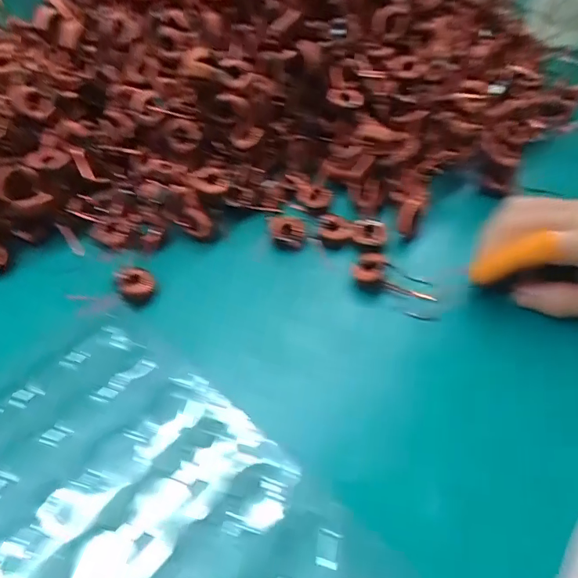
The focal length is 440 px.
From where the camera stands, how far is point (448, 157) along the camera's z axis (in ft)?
1.168

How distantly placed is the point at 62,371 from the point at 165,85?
0.231 metres

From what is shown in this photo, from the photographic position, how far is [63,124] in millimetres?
327

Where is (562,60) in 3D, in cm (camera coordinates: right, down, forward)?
(29.6, -24.7, 47.4)

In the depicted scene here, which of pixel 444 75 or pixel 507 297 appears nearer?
pixel 507 297

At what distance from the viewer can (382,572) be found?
20.6 centimetres

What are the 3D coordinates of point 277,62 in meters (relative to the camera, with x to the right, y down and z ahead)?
(-0.009, -0.176, 0.339)

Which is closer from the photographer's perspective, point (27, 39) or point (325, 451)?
point (325, 451)

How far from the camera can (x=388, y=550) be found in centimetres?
21.2

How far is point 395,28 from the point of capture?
1.160 feet

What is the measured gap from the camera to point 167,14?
353 millimetres

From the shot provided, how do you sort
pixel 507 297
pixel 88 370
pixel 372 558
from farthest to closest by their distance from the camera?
pixel 507 297 → pixel 88 370 → pixel 372 558

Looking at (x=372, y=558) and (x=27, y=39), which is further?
(x=27, y=39)

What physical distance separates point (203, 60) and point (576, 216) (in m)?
0.284

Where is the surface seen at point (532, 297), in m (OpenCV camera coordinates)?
(0.163, 0.006, 0.293)

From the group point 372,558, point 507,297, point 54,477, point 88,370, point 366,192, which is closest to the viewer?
point 372,558

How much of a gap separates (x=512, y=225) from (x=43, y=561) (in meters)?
0.317

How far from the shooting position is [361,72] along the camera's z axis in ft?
1.198

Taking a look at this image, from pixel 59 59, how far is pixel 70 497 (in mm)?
332

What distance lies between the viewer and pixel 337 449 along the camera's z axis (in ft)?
0.837

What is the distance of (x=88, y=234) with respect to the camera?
1.088ft

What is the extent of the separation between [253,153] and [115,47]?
0.141m

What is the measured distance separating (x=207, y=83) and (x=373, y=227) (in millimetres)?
167
